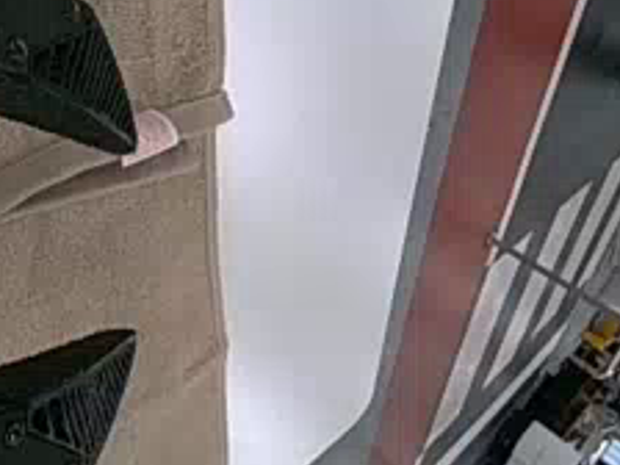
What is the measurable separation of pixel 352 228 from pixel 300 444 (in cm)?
30.0

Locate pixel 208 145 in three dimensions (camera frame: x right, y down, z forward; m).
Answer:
(-0.056, -0.049, 0.340)

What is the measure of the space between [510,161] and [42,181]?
3.27m

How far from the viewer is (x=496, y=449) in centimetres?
817.0

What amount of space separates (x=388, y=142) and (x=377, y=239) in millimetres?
108

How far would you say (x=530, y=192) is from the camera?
3.72 metres

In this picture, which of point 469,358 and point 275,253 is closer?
point 275,253

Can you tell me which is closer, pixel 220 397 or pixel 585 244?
pixel 220 397

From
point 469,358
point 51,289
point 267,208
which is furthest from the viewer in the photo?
point 469,358

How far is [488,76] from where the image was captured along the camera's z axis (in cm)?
261.4

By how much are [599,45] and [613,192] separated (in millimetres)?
2436

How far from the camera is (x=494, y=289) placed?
4.24m

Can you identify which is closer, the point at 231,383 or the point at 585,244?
the point at 231,383

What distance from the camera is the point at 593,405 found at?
902.9 centimetres

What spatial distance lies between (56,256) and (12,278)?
0.02 m

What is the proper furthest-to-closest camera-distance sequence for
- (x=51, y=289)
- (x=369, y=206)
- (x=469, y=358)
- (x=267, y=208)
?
(x=469, y=358)
(x=369, y=206)
(x=267, y=208)
(x=51, y=289)

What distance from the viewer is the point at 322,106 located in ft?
1.31

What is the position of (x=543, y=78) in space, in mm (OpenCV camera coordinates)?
(1208, -793, 3023)

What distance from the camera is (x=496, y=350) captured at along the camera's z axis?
5.26 metres

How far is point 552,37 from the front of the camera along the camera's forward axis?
2.84 metres

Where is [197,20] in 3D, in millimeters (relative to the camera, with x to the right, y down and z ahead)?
(-54, -103, 298)

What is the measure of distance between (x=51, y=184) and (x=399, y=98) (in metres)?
0.27

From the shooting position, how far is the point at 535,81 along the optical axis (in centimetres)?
297.8
